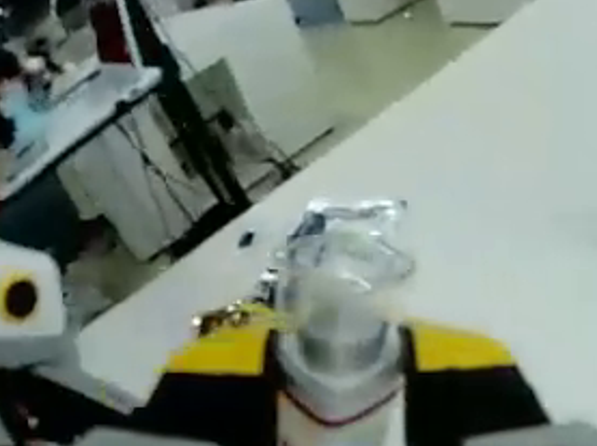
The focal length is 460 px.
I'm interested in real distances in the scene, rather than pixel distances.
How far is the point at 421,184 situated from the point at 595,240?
197 millimetres

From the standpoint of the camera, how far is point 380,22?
11.100ft

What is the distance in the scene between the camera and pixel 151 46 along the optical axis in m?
0.68

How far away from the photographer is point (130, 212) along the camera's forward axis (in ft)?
6.15

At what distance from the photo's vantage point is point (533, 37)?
603 millimetres

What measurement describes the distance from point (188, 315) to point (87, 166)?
1.51 metres

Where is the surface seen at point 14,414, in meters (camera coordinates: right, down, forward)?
(-0.152, 0.112, 0.192)

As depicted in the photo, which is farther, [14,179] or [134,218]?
[134,218]

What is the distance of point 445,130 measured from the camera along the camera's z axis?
51.6 centimetres

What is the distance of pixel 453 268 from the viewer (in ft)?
1.16

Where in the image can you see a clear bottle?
(335, 444)

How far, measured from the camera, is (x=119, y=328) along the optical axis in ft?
1.53

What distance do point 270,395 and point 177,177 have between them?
188.6 centimetres

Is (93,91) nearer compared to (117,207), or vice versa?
(93,91)

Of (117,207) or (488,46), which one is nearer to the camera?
(488,46)

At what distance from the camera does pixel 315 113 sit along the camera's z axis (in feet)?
7.07

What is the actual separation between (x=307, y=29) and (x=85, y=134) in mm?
3983

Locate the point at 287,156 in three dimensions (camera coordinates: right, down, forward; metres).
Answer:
(-0.052, -0.320, 2.156)
